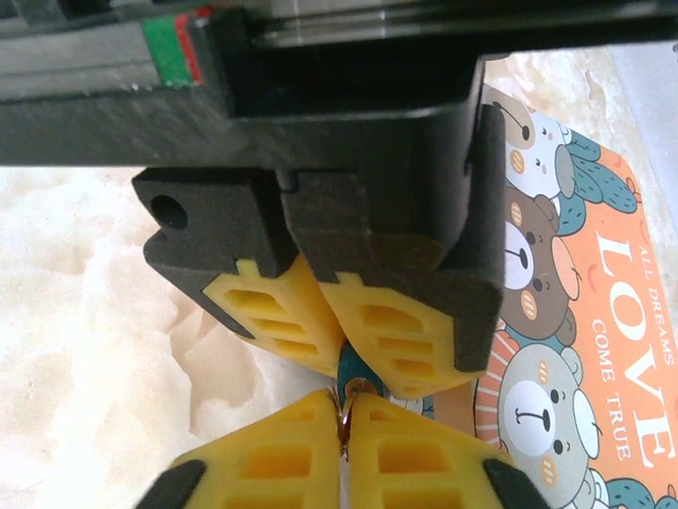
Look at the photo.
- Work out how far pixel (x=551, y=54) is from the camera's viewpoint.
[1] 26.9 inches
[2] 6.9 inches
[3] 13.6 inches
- [3] 13.6 inches
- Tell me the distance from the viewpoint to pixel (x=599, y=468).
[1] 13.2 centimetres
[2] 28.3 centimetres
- [1] 13.2 centimetres
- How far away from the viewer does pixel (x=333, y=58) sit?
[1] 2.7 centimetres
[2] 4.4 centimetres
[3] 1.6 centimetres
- [2] 4.4 centimetres
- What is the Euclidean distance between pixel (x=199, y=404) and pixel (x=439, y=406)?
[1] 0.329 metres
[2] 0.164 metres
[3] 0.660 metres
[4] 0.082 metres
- [4] 0.082 metres
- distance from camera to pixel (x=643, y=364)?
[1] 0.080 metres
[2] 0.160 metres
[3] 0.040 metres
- [2] 0.160 metres
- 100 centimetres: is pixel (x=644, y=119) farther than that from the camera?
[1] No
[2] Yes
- [1] No
